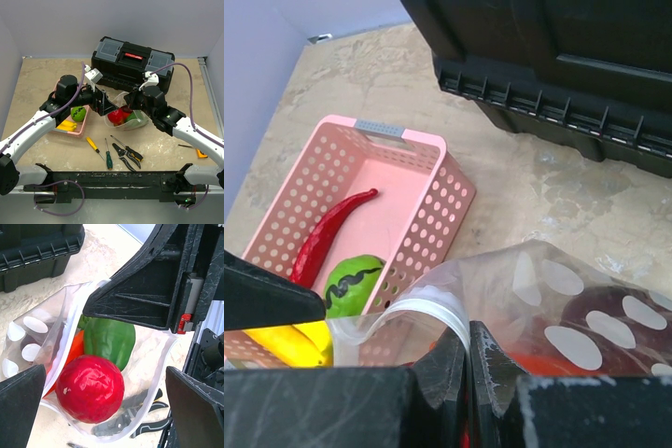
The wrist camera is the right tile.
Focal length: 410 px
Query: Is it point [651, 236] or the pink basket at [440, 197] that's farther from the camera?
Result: The pink basket at [440, 197].
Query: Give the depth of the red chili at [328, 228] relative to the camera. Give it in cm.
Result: 52.1 cm.
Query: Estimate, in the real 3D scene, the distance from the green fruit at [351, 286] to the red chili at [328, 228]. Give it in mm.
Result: 160 mm.
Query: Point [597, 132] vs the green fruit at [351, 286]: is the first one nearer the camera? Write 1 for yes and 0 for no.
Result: 1
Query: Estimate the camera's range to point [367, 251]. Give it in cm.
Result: 49.6 cm.
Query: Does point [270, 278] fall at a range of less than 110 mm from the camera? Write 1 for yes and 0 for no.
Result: 0
